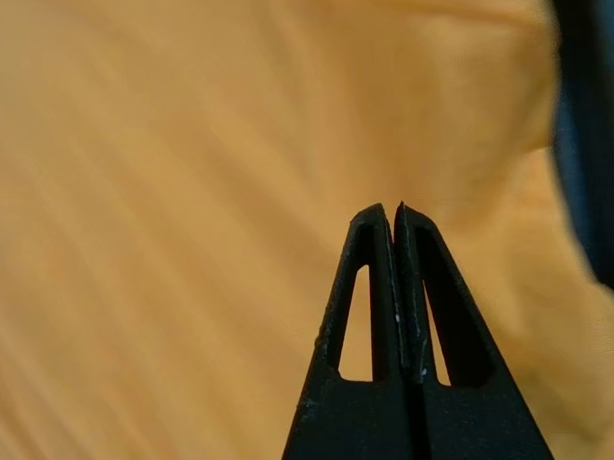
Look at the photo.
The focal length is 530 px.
i need the depth for pixel <171, 38>
I need it in millimeters.
approx. 213mm
Seen from the camera, which is farther off, pixel <600, 142> or pixel <59, 180>?
pixel <59, 180>
How far away from the viewer does pixel <198, 146> sit, in millimeters?
approx. 209mm
Who's farther from the camera here, pixel <102, 116> or pixel <590, 45>?
pixel <102, 116>
